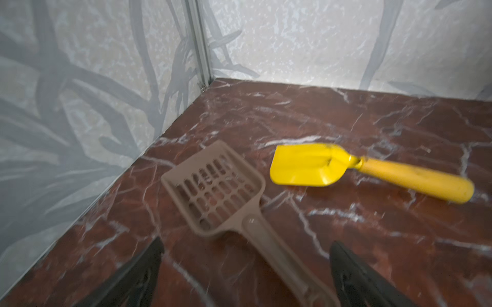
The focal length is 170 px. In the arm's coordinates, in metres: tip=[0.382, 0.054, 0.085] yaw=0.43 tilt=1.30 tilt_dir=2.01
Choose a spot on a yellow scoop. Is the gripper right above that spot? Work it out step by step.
Yellow scoop: pixel (306, 164)
Spot straight below the gripper: (249, 288)
Gap right in the picture ≈ 0.072 m
Gap up in the picture ≈ 0.108 m
Picture right, in the arm's axes = (cos(yaw), sin(yaw)) = (cos(0.43), sin(0.43)) = (0.909, 0.417)
Picture up, in the arm's axes = (-sin(yaw), cos(yaw)) = (-0.417, 0.909)
Move = gap right * picture right + gap up * picture up = 0.072 * (0.909, 0.417) + 0.108 * (-0.417, 0.909) = (0.020, 0.128) m
New position = tip + move = (0.382, 0.054) + (0.020, 0.128) = (0.402, 0.182) m
Distance to move = sqrt(0.020^2 + 0.128^2) = 0.130 m
Lined up (within 0.02 m)? 0.130 >= 0.02, so no
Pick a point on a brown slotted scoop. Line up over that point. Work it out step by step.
Brown slotted scoop: pixel (214, 186)
Spot straight below the gripper: (249, 288)
Gap right in the picture ≈ -0.040 m
Gap up in the picture ≈ 0.099 m
Picture right, in the arm's axes = (cos(yaw), sin(yaw)) = (cos(0.43), sin(0.43)) = (0.909, 0.417)
Picture up, in the arm's axes = (-sin(yaw), cos(yaw)) = (-0.417, 0.909)
Move = gap right * picture right + gap up * picture up = -0.040 * (0.909, 0.417) + 0.099 * (-0.417, 0.909) = (-0.078, 0.073) m
New position = tip + move = (0.382, 0.054) + (-0.078, 0.073) = (0.304, 0.127) m
Distance to move = sqrt((-0.078)^2 + 0.073^2) = 0.107 m
Lined up before moving (within 0.02 m)? 0.107 >= 0.02, so no
